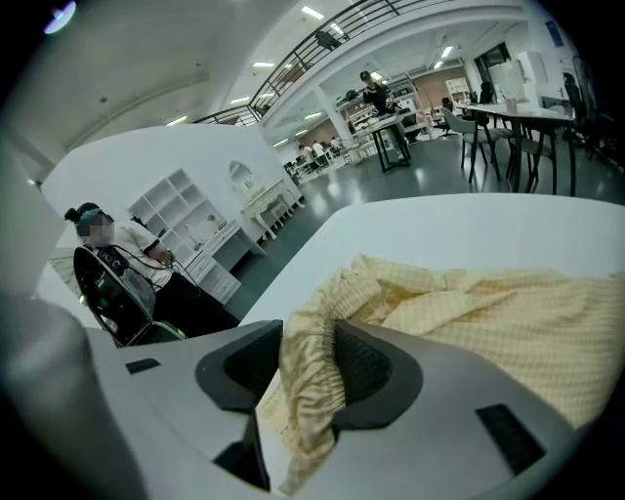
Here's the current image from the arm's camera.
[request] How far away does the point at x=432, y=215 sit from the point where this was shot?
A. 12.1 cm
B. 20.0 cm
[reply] B. 20.0 cm
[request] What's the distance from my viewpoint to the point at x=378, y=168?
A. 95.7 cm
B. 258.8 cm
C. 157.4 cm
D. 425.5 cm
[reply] B. 258.8 cm
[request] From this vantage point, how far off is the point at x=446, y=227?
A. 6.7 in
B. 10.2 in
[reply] A. 6.7 in
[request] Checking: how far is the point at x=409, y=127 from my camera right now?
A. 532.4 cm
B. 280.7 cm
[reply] B. 280.7 cm
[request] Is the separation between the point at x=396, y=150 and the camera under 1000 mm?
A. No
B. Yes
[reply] A. No
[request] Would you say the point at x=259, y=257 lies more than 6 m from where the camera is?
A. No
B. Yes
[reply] A. No
